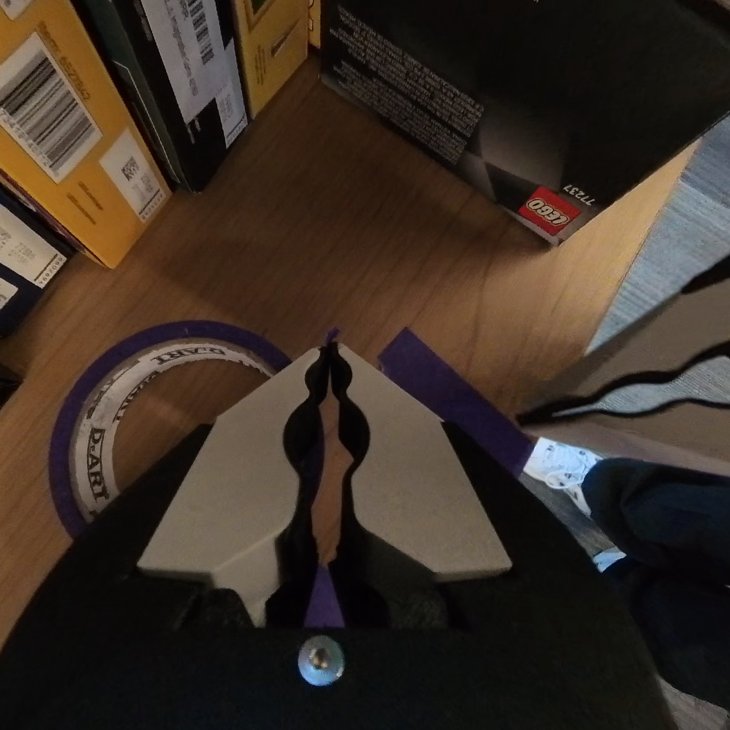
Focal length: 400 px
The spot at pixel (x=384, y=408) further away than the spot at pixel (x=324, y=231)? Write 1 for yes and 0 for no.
0

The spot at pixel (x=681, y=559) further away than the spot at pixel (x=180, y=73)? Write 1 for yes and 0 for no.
1

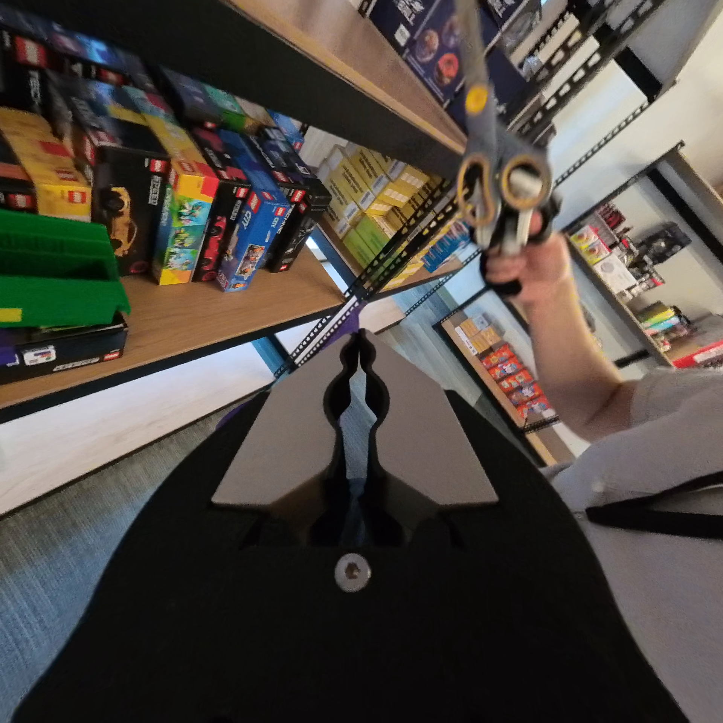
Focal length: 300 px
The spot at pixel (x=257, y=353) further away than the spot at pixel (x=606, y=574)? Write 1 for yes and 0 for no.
1

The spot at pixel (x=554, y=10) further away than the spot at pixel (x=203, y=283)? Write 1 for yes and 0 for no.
1

